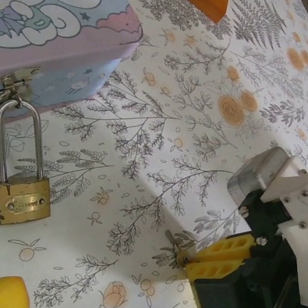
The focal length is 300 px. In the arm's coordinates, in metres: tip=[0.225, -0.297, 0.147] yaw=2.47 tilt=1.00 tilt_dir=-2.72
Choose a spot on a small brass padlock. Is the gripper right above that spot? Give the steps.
Small brass padlock: at (22, 201)
Where the gripper would land: (60, 297)
Gap right in the picture ≈ -0.034 m
Gap up in the picture ≈ 0.052 m
Picture right, in the arm's axes = (cos(yaw), sin(yaw)) = (cos(2.47), sin(2.47)) = (-0.783, 0.622)
Picture up, in the arm's axes = (-sin(yaw), cos(yaw)) = (-0.622, -0.783)
Move = gap right × picture right + gap up × picture up = -0.034 × (-0.783, 0.622) + 0.052 × (-0.622, -0.783) = (-0.006, -0.062) m
Goal = tip + move = (0.225, -0.297) + (-0.006, -0.062) = (0.219, -0.359) m
Distance to move = √((-0.006)² + (-0.062)²) = 0.062 m
Lined up (within 0.02 m)? 0.062 ≥ 0.02, so no
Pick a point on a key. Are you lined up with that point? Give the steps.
Key: at (178, 250)
Where the gripper would land: (60, 297)
Gap right in the picture ≈ 0.092 m
Gap up in the picture ≈ 0.037 m
Picture right, in the arm's axes = (cos(yaw), sin(yaw)) = (cos(2.47), sin(2.47)) = (-0.783, 0.622)
Picture up, in the arm's axes = (-sin(yaw), cos(yaw)) = (-0.622, -0.783)
Move = gap right × picture right + gap up × picture up = 0.092 × (-0.783, 0.622) + 0.037 × (-0.622, -0.783) = (-0.095, 0.028) m
Goal = tip + move = (0.225, -0.297) + (-0.095, 0.028) = (0.130, -0.269) m
Distance to move = √((-0.095)² + 0.028²) = 0.099 m
Lined up (within 0.02 m)? 0.099 ≥ 0.02, so no
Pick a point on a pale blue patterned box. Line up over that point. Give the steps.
Pale blue patterned box: at (22, 37)
Where the gripper would land: (60, 297)
Gap right in the picture ≈ -0.056 m
Gap up in the picture ≈ 0.118 m
Picture right, in the arm's axes = (cos(yaw), sin(yaw)) = (cos(2.47), sin(2.47)) = (-0.783, 0.622)
Picture up, in the arm's axes = (-sin(yaw), cos(yaw)) = (-0.622, -0.783)
Move = gap right × picture right + gap up × picture up = -0.056 × (-0.783, 0.622) + 0.118 × (-0.622, -0.783) = (-0.030, -0.127) m
Goal = tip + move = (0.225, -0.297) + (-0.030, -0.127) = (0.195, -0.424) m
Distance to move = √((-0.030)² + (-0.127)²) = 0.130 m
Lined up before the move (within 0.02 m)? 0.130 ≥ 0.02, so no
